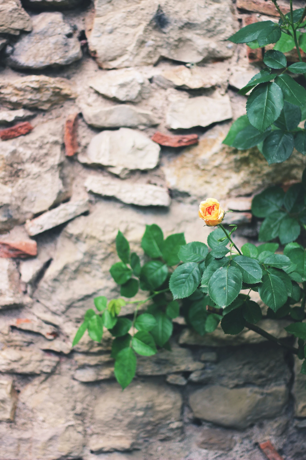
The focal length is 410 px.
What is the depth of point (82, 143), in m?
1.03
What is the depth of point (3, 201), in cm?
95.0
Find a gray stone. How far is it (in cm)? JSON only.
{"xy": [238, 404], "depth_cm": 101.5}
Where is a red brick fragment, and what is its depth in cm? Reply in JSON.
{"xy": [175, 140], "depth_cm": 100.7}
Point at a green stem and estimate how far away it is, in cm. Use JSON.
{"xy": [230, 238], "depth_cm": 68.7}
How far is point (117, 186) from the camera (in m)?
1.00
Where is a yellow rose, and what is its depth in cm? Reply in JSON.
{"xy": [211, 212], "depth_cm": 65.3}
